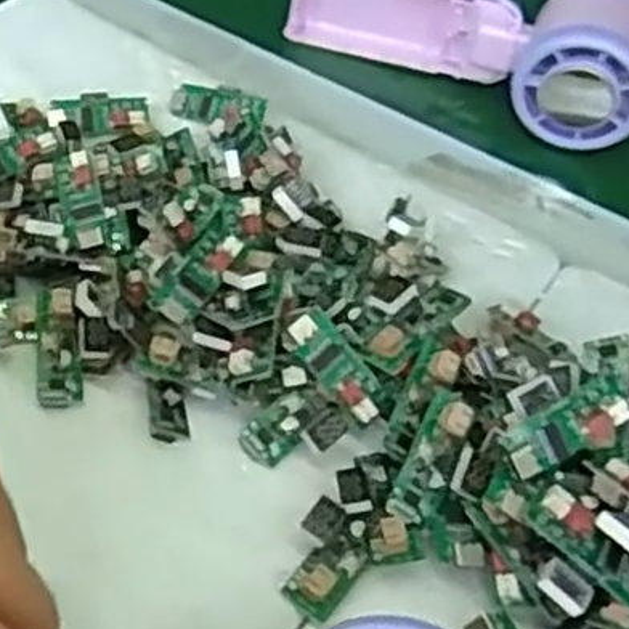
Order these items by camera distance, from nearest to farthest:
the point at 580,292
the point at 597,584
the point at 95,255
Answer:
the point at 597,584, the point at 95,255, the point at 580,292

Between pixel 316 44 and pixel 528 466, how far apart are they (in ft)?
0.887

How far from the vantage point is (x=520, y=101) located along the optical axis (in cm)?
45.0

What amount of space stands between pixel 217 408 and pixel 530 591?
10.4cm

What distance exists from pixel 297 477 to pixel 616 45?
0.231 m

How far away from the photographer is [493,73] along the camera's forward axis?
46.1 cm

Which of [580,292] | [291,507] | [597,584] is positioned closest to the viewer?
[597,584]

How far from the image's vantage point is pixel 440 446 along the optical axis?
298 millimetres

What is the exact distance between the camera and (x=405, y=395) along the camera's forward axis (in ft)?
1.025

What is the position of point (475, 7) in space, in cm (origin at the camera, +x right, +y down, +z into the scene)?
(7.0, -13.5, 45.1)

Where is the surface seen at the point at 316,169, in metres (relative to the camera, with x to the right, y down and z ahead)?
(0.001, -0.057, 0.404)

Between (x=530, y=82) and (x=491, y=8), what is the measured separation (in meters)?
0.037

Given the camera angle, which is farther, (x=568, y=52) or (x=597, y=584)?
(x=568, y=52)

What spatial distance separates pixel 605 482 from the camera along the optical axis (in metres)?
0.288

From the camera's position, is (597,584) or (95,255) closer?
(597,584)

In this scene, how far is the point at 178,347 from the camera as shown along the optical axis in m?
0.314

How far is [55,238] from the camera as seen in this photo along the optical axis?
334mm

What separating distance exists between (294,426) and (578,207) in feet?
0.576

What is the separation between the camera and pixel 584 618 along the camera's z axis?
0.277 meters

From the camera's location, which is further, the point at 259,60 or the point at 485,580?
the point at 259,60

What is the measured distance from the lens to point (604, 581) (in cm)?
27.4

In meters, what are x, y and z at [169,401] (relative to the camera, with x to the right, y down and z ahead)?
(-0.045, 0.027, 0.313)

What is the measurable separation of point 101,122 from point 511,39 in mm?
182
